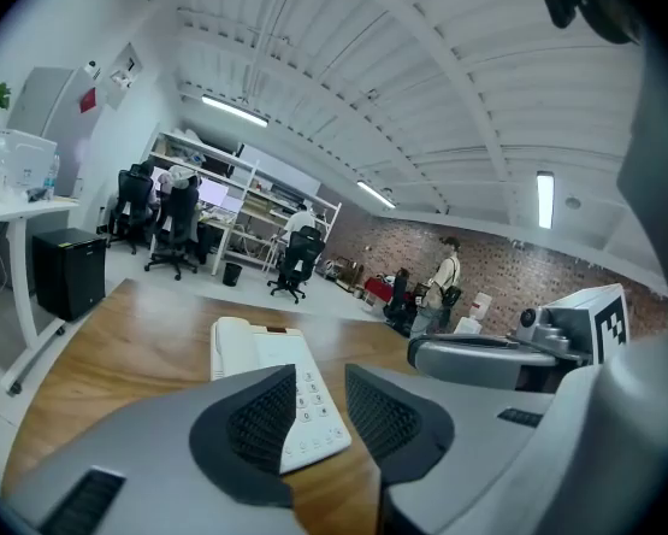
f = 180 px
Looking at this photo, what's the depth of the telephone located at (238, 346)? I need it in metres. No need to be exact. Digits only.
0.2
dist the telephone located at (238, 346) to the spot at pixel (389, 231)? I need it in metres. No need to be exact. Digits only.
4.9
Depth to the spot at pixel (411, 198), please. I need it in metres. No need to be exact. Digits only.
4.1
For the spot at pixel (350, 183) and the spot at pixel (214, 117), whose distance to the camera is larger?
spot at pixel (350, 183)
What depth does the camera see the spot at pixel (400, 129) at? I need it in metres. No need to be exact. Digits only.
2.1
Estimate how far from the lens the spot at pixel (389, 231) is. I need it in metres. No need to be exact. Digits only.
4.7
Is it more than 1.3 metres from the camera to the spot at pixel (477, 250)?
yes
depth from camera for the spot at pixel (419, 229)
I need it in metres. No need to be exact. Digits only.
4.0
